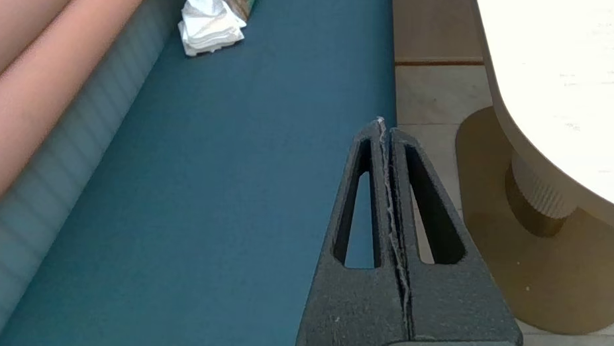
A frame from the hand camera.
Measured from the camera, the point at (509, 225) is 113.7 cm away.
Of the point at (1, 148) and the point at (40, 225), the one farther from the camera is the point at (40, 225).
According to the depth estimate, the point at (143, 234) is 69.2 cm from the camera.
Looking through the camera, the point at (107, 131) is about 87.2 cm away.
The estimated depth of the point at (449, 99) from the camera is 152.6 cm.
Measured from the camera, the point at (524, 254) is 107.8 cm away.
